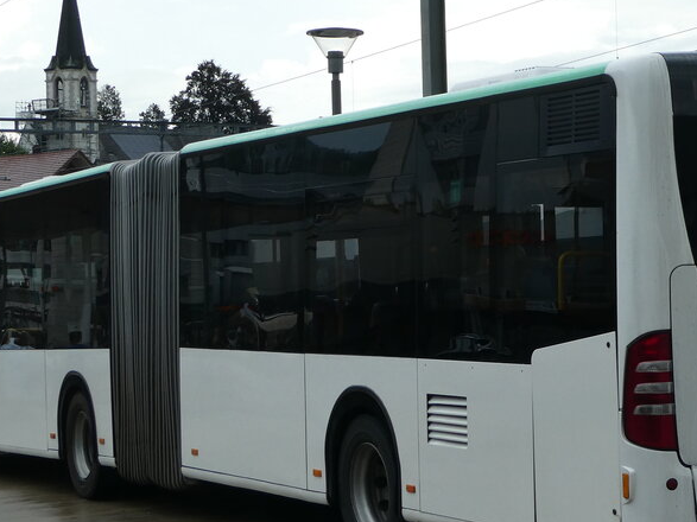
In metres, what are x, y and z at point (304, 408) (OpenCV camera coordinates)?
(-0.28, 0.95, 11.43)

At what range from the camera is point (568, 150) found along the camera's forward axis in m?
8.83

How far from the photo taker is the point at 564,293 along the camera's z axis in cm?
881

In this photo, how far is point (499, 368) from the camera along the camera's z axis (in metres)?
9.28

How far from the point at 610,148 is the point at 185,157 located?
18.0 feet

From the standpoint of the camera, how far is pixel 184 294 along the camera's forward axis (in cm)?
1333

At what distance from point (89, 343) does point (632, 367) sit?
762 cm

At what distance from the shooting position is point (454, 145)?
32.2ft

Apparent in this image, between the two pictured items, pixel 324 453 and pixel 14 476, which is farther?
pixel 14 476

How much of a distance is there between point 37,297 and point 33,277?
21 centimetres

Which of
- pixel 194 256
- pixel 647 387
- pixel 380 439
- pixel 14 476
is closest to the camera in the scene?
pixel 647 387

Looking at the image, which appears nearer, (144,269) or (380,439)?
(380,439)

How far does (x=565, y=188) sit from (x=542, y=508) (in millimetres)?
1617

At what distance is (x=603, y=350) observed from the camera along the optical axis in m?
8.51

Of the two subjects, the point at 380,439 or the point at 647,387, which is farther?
the point at 380,439

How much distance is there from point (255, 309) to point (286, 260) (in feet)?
1.99

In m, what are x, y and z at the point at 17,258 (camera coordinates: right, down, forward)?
(-3.10, -0.03, 16.83)

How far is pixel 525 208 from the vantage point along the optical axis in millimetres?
9105

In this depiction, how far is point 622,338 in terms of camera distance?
839 cm

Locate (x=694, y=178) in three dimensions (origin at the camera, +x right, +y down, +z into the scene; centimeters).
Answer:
(166, -40, 847)

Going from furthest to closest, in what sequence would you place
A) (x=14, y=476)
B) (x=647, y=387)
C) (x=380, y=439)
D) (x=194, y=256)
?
(x=14, y=476)
(x=194, y=256)
(x=380, y=439)
(x=647, y=387)

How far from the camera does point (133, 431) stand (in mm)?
14241

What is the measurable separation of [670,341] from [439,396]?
183cm
